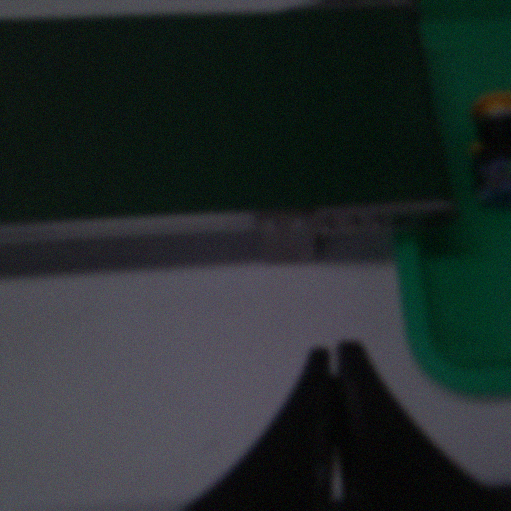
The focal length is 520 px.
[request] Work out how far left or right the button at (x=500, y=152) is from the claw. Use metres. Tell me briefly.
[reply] Just about 0.106 metres to the right.
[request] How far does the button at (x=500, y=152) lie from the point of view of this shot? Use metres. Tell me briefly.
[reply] About 0.347 metres.
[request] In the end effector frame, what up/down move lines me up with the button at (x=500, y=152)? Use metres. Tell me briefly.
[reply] The button at (x=500, y=152) is 0.005 metres up.
